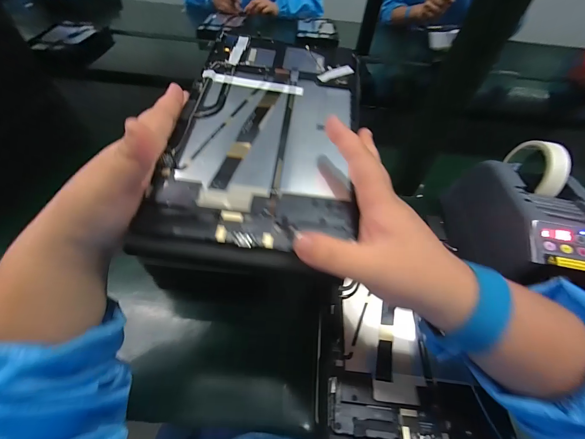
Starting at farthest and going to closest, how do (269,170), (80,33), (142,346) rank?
(80,33) → (142,346) → (269,170)

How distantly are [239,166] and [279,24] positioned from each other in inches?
51.32

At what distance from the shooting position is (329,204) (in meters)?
0.187

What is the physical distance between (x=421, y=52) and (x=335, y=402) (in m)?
1.433

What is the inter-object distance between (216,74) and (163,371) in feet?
1.056

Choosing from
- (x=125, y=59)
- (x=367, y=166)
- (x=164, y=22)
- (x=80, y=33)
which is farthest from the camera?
(x=164, y=22)

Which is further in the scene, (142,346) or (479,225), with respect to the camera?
(479,225)

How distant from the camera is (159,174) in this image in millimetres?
196

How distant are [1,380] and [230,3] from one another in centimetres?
134.7

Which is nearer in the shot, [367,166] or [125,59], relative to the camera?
[367,166]

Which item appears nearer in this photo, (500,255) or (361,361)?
(361,361)

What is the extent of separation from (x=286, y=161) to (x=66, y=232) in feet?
0.494

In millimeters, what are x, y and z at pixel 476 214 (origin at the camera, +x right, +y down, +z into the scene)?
(258, -8, 377)

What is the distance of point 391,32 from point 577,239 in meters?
1.306

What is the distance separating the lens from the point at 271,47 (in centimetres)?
28.8

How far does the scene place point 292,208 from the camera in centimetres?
18.5

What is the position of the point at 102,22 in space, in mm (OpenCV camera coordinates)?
(-780, -805, 1102)

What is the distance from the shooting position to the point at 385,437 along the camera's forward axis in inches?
8.07

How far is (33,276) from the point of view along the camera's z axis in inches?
6.61

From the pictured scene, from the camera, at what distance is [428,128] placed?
129.4 cm

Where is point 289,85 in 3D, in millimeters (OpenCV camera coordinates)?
(-3, -128, 257)

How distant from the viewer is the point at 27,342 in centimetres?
16.1

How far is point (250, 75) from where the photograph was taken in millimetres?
259
